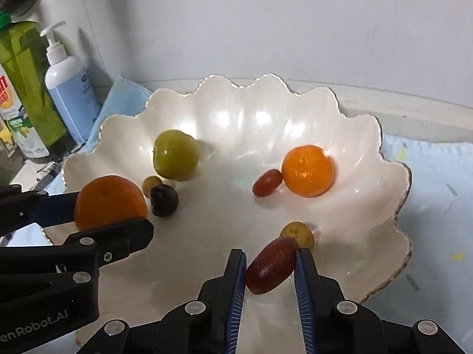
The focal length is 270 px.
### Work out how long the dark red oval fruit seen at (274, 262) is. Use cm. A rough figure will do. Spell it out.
three centimetres

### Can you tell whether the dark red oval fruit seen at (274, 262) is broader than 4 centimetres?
nope

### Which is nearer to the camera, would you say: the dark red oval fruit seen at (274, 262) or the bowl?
the dark red oval fruit

